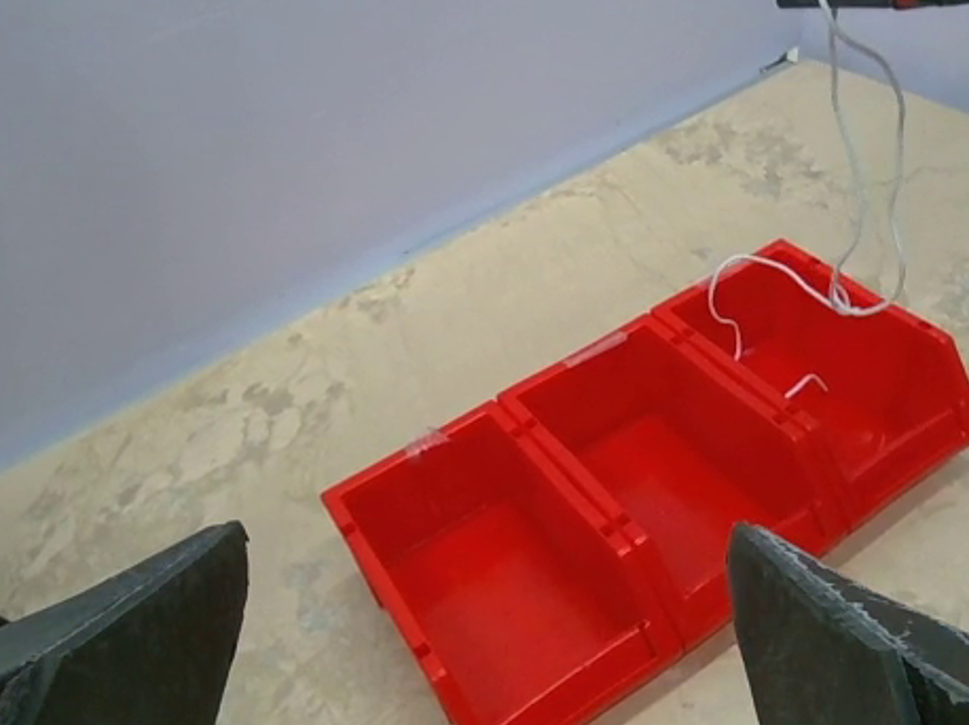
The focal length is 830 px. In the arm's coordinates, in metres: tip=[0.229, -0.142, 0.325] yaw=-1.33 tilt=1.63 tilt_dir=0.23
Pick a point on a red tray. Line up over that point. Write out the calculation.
Red tray: at (542, 546)
Spot straight below the gripper: below the picture
Error right in the picture ≈ -0.023 m
Error up in the picture ≈ 0.216 m
Picture right, in the arm's axes = (cos(yaw), sin(yaw)) = (cos(-1.33), sin(-1.33)) = (0.238, -0.971)
Picture up, in the arm's axes = (-sin(yaw), cos(yaw)) = (0.971, 0.238)
Move = error right * picture right + error up * picture up = -0.023 * (0.238, -0.971) + 0.216 * (0.971, 0.238) = (0.204, 0.074) m
New position = tip + move = (0.229, -0.142) + (0.204, 0.074) = (0.433, -0.068) m
Distance to move = sqrt(0.204^2 + 0.074^2) = 0.217 m
Lined up to begin with (within 0.02 m)? 0.217 >= 0.02, so no
